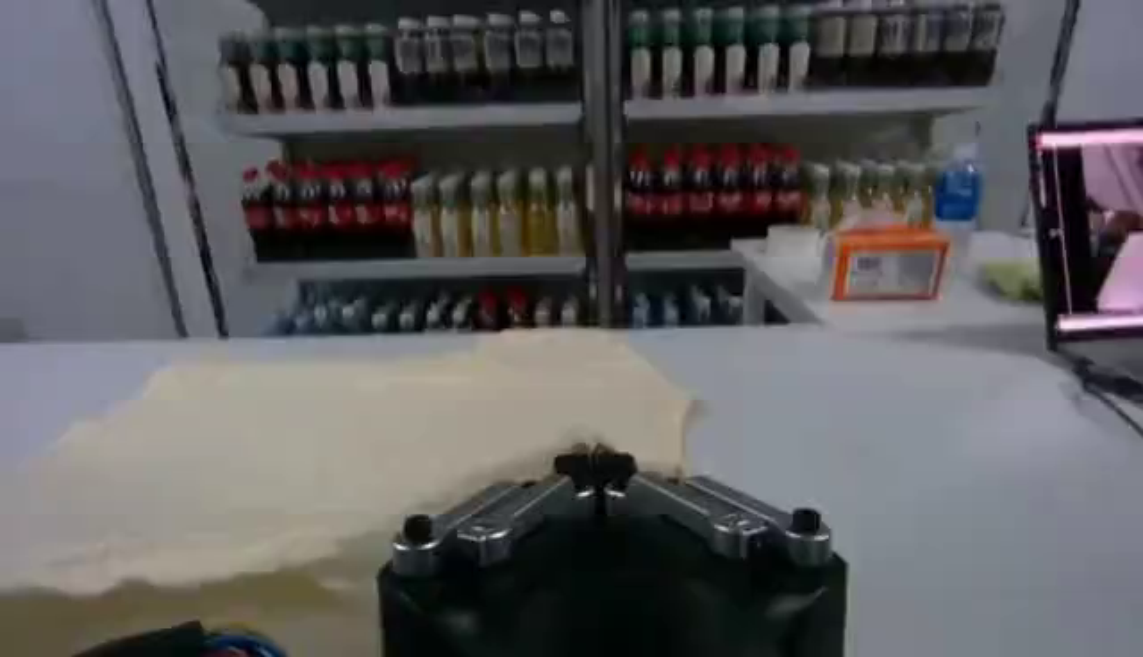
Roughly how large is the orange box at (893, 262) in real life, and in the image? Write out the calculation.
Real size ≈ 14.9 cm
Endpoints: (834, 262), (945, 262)
Apparent size = 945 − 834 = 111 px
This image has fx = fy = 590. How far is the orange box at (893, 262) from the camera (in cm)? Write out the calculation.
Distance = focal length × real size ÷ apparent size = 590 × 14.9 ÷ 111 = 79.2 cm
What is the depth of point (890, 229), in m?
0.857
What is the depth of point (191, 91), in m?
1.826
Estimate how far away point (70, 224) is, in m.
2.111
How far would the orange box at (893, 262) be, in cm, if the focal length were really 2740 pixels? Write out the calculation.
Distance = focal length × real size ÷ apparent size = 2740 × 14.9 ÷ 111 = 367.8 cm
